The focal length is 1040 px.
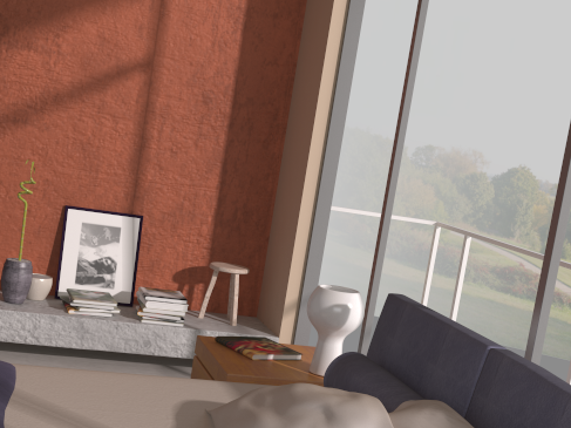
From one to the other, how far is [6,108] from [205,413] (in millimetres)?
3447

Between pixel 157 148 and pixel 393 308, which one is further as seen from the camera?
pixel 157 148

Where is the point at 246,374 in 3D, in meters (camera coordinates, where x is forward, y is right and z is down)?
(3.82, -0.14, 0.59)

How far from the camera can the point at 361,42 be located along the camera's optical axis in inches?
940

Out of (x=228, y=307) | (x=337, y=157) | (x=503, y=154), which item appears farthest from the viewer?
(x=503, y=154)

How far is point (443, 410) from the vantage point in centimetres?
276

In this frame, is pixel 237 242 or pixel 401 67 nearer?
pixel 237 242

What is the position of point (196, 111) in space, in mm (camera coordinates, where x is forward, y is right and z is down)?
(6428, -536, -615)

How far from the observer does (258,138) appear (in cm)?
655

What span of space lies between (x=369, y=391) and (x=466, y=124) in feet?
66.2

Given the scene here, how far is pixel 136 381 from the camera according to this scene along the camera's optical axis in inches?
137

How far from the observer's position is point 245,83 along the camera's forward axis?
6.49 metres

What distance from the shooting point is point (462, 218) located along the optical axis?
75.1 feet

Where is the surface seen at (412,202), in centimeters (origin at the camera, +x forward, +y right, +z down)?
(2339, 286, -26)

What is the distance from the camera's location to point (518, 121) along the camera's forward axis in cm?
2240

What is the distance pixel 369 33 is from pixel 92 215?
18191 millimetres

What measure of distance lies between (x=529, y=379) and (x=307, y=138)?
140 inches

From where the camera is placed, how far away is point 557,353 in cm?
2203

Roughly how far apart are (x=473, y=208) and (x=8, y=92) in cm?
1763

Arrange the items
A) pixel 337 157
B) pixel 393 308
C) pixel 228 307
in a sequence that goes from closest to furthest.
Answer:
pixel 393 308 < pixel 337 157 < pixel 228 307

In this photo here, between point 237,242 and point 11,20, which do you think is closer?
point 11,20

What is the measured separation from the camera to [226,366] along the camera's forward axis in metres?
3.91

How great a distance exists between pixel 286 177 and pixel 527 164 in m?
16.7
